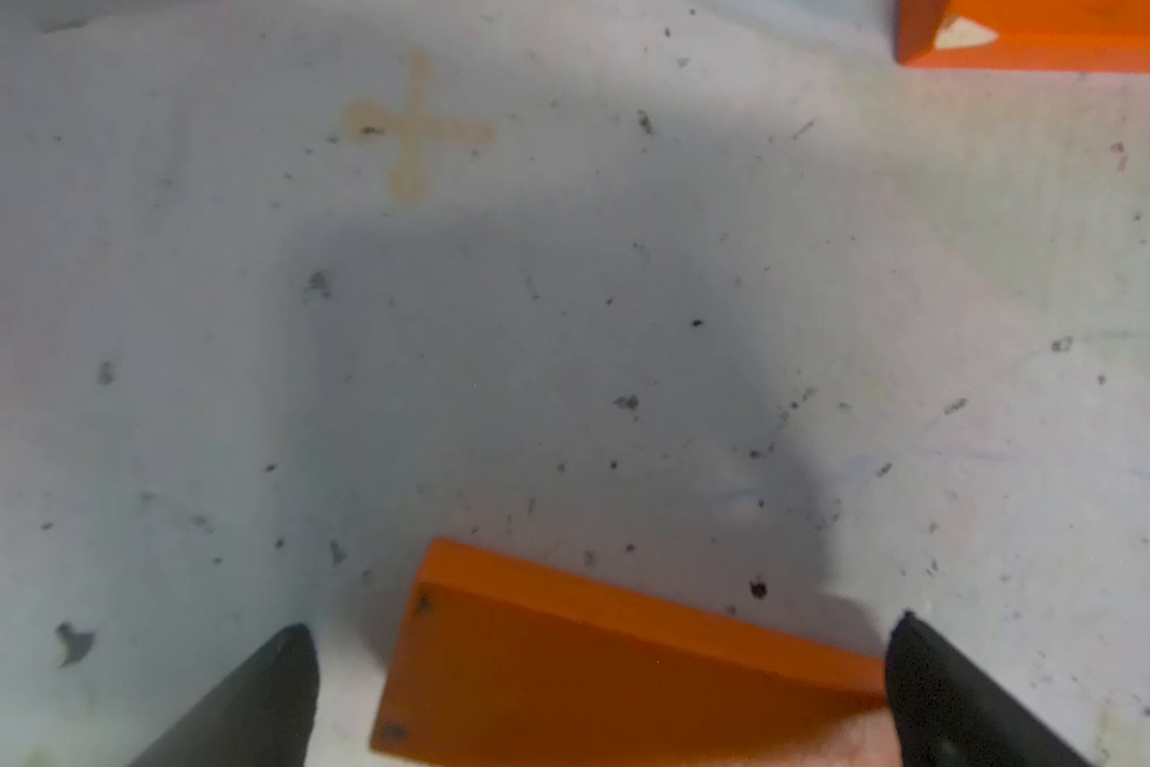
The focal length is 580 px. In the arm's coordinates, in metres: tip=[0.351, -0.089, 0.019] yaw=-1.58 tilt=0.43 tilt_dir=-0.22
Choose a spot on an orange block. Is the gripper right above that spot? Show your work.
Orange block: at (557, 678)
Where the gripper would land: (599, 632)
Gap right in the picture ≈ -0.007 m
Gap up in the picture ≈ -0.003 m
Picture right, in the arm's axes = (cos(yaw), sin(yaw)) = (cos(-1.58), sin(-1.58)) = (-0.009, -1.000)
Picture up, in the arm's axes = (-sin(yaw), cos(yaw)) = (1.000, -0.009)
Move = gap right × picture right + gap up × picture up = -0.007 × (-0.009, -1.000) + (-0.003) × (1.000, -0.009) = (-0.003, 0.007) m
New position = tip + move = (0.351, -0.089) + (-0.003, 0.007) = (0.348, -0.082) m
Length of the move = √((-0.003)² + 0.007²) = 0.008 m
Lined up (within 0.02 m)? 0.008 < 0.02, so yes
